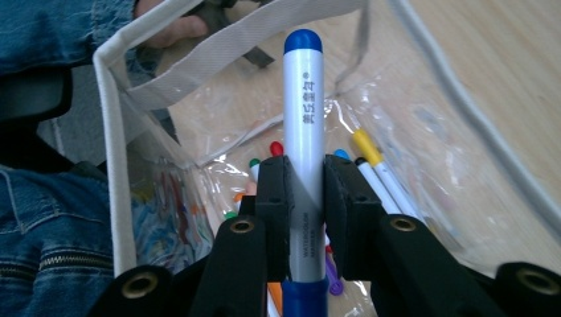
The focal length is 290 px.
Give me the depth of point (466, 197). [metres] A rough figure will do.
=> Looks like 0.31 metres.
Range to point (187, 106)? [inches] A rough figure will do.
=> Maybe 14 inches.
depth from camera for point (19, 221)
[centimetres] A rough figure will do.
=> The camera is 27 centimetres from point (19, 221).
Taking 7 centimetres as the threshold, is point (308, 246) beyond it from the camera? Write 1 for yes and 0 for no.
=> 1
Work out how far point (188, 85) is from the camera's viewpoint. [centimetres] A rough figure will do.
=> Depth: 20 centimetres.
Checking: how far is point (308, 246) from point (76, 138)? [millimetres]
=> Estimated: 1244 millimetres.
